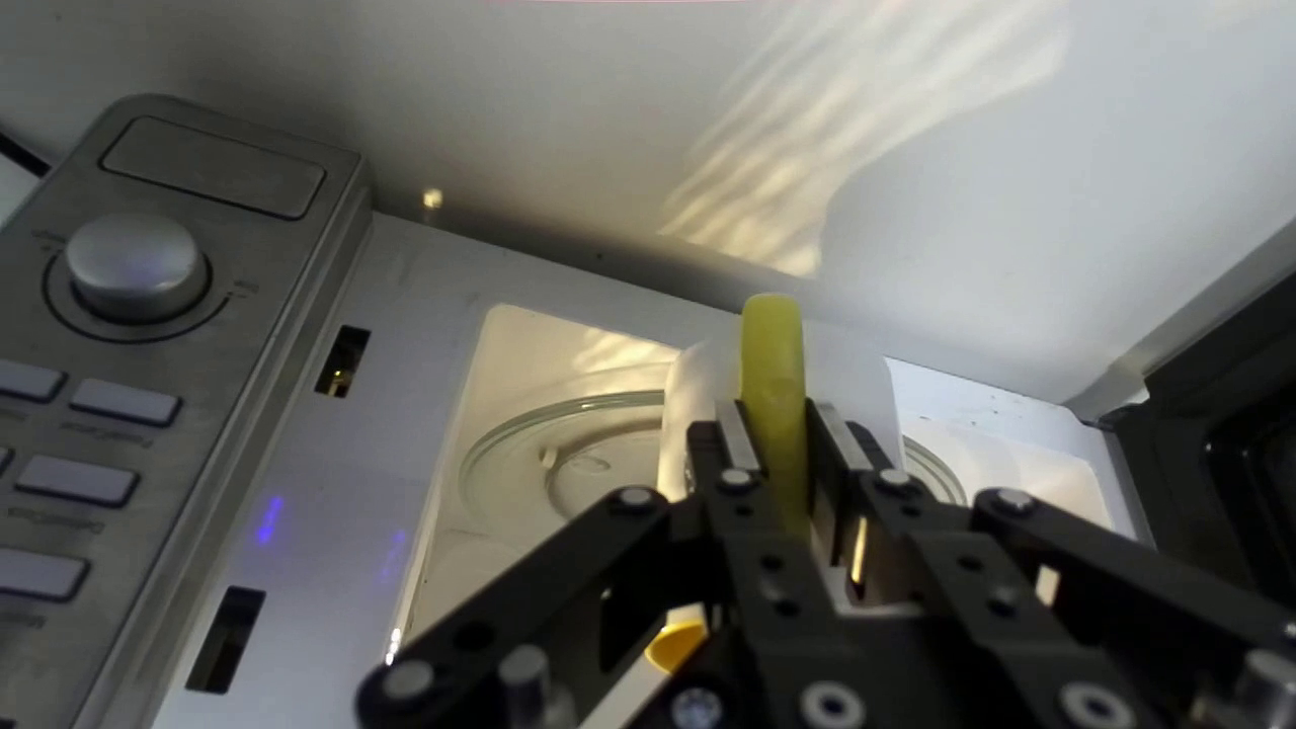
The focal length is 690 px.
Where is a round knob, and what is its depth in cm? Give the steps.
Location: (137, 266)
Edges: (119, 214), (155, 321)
Apparent span = √((155 - 119)² + (321 - 214)²) = 113 px
Actual span ≈ 3.2 cm
Depth = focal length · actual span / apparent span = 690 · 3.2 / 113 = 19.5 cm
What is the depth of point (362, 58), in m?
0.23
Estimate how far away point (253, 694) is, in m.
0.17
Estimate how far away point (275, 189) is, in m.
0.23
